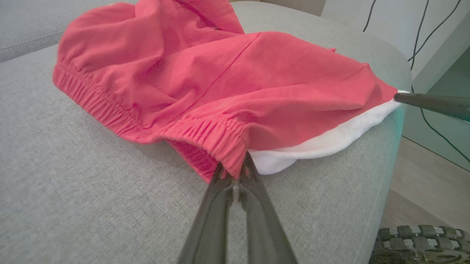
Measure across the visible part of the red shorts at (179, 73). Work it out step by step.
Physical span: about 23.8 cm
Edges: (69, 24), (343, 148)
Span in pixels = sqrt((343 - 69)^2 + (148 - 24)^2) = 301 px
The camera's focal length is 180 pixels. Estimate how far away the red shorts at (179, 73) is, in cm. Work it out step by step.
Depth = focal length * physical span / span in pixels = 180 * 23.8 / 301 = 14.2 cm
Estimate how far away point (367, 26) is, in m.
0.772
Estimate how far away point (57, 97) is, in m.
0.162
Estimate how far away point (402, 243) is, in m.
0.297
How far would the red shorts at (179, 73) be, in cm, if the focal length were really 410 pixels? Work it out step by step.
Depth = focal length * physical span / span in pixels = 410 * 23.8 / 301 = 32.4 cm
